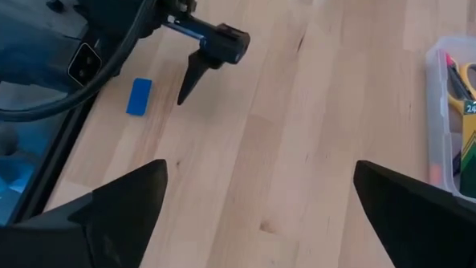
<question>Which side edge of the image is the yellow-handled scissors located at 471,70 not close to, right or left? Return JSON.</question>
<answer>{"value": "left"}</answer>
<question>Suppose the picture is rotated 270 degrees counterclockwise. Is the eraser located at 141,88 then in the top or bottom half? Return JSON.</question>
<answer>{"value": "top"}</answer>
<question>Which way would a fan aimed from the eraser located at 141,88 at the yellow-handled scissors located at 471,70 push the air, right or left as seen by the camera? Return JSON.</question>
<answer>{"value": "right"}</answer>
